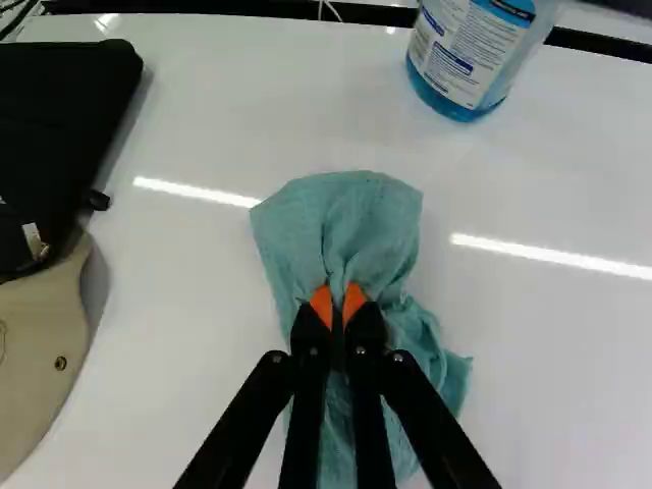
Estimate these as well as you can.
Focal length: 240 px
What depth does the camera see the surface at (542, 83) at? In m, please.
Maybe 0.261 metres.
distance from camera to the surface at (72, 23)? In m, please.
About 0.316 metres from the camera.
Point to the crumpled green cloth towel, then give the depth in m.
(351, 220), 0.176 metres
